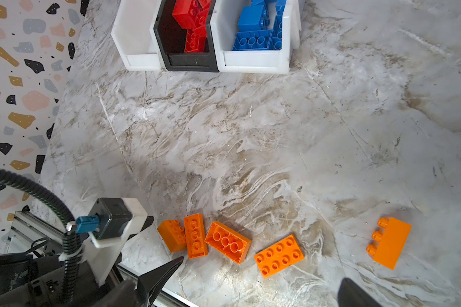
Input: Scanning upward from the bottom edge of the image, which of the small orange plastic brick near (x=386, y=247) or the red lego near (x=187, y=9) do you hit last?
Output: the red lego
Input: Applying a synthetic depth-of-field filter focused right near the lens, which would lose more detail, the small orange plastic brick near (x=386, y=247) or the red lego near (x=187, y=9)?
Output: the red lego
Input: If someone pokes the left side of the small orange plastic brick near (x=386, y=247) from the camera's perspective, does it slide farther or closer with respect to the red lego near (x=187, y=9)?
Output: farther
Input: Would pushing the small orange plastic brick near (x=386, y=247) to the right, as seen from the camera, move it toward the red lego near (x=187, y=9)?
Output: no
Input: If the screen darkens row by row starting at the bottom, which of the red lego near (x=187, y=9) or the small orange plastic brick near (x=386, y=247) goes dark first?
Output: the small orange plastic brick
